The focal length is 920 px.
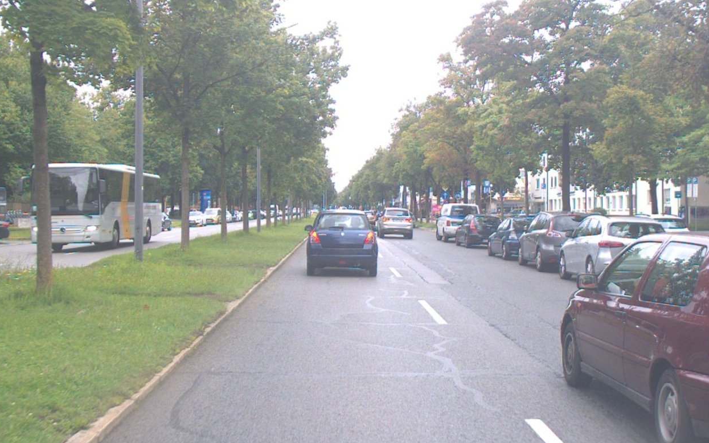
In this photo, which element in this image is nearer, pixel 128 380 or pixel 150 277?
pixel 128 380

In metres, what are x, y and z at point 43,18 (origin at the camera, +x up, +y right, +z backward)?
(2.30, -3.70, -10.91)

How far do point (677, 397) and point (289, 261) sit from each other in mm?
21302

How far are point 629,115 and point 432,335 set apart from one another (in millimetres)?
16381

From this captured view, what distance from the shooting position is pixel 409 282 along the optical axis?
19.9m

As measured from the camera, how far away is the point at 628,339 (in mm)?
6675

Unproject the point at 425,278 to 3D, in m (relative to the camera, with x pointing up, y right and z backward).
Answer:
(-1.24, 1.62, -20.93)

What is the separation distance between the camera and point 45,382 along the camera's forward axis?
275 inches

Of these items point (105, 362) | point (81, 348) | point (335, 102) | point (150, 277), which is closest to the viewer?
point (105, 362)

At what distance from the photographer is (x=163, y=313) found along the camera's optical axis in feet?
37.2

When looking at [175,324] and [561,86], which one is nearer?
[175,324]

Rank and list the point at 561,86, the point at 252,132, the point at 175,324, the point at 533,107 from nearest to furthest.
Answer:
the point at 175,324
the point at 561,86
the point at 533,107
the point at 252,132

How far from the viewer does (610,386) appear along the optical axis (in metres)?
7.32

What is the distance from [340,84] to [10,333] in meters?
30.4

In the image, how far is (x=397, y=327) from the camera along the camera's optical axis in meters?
12.3

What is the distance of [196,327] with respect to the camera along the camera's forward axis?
1079 centimetres

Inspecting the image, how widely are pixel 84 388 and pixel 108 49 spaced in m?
5.14

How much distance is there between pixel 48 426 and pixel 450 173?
63.3 meters

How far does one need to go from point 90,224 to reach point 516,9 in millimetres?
17307

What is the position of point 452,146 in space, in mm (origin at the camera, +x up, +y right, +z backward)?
(4794, 6509, -61035)

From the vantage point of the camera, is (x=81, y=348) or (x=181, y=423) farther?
(x=81, y=348)

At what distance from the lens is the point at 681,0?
19363 millimetres

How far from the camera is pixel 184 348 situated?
9.49 m
